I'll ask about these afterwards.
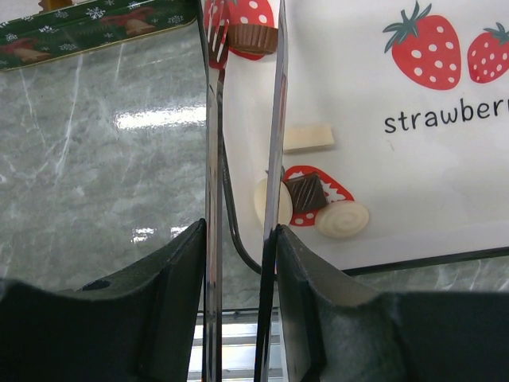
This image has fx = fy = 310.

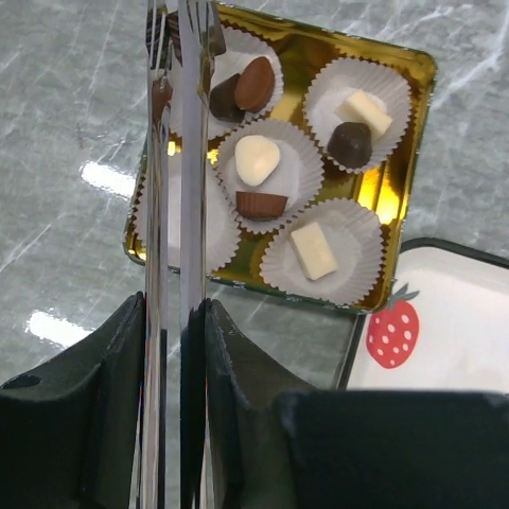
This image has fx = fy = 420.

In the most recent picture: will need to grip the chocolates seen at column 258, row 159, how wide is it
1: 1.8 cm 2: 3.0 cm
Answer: 2: 3.0 cm
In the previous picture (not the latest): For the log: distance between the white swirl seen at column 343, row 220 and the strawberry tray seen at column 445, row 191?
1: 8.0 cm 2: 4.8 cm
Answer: 1: 8.0 cm
